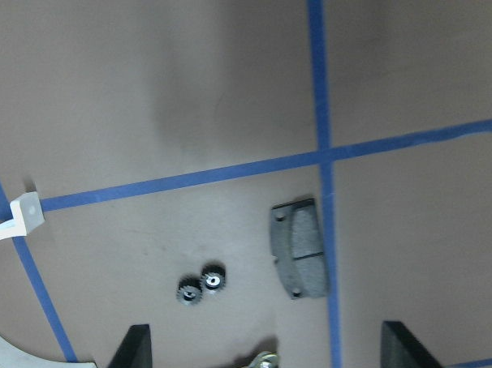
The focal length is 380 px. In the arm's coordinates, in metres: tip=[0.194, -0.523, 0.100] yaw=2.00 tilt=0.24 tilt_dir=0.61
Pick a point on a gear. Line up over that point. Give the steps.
Gear: at (189, 293)
Going straight down, the gripper lands at: (242, 209)
Offset right in the image ≈ -0.046 m
Offset up in the image ≈ -0.074 m
Image right, in the arm's axes = (cos(yaw), sin(yaw)) = (cos(2.00), sin(2.00)) = (-0.416, 0.909)
Image up, in the arm's axes = (-sin(yaw), cos(yaw)) = (-0.909, -0.416)
Move = offset right * image right + offset up * image up = -0.046 * (-0.416, 0.909) + (-0.074) * (-0.909, -0.416) = (0.086, -0.011) m
Target = tip + move = (0.194, -0.523) + (0.086, -0.011) = (0.280, -0.534) m
Length of the move = sqrt(0.086^2 + (-0.011)^2) = 0.087 m
Already lined up (within 0.02 m)? 0.087 >= 0.02, so no
